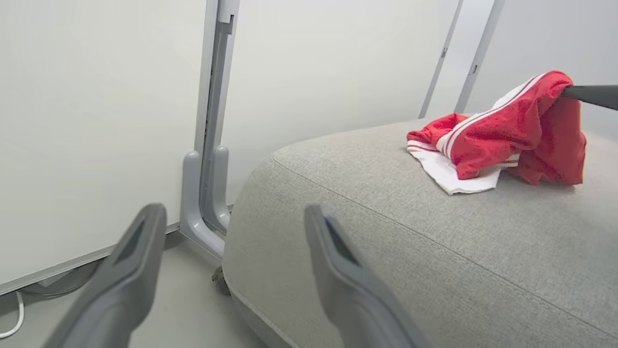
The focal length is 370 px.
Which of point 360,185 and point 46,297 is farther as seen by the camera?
point 46,297

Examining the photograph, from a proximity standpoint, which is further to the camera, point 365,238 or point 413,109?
point 413,109

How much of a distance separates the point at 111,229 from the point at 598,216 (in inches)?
27.54

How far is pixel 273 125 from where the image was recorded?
0.892 meters

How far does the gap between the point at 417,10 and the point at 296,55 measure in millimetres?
547

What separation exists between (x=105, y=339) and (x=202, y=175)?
0.734 meters

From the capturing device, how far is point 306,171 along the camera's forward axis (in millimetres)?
480

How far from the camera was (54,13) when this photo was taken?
16.95 inches

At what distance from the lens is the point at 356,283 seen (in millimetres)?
71

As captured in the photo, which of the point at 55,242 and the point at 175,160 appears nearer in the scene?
the point at 55,242

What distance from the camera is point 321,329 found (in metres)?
0.440

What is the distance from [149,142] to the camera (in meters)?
0.624

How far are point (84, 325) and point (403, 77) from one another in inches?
53.39

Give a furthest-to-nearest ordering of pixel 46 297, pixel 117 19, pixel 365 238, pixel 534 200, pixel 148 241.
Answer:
pixel 46 297
pixel 117 19
pixel 534 200
pixel 365 238
pixel 148 241

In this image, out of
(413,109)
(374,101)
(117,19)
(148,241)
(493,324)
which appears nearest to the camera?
(148,241)

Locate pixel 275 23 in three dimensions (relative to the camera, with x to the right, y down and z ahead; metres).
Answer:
(-0.070, -0.309, 0.761)

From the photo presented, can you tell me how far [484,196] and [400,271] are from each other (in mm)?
137

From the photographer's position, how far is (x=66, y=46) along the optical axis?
0.456 m

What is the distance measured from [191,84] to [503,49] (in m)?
1.146

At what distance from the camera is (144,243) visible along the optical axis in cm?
8.1

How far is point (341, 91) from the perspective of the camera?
1064mm

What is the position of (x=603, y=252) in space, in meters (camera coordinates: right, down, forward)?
(0.269, 0.073, 0.372)

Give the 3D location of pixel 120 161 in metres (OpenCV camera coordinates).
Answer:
(-0.322, -0.023, 0.590)
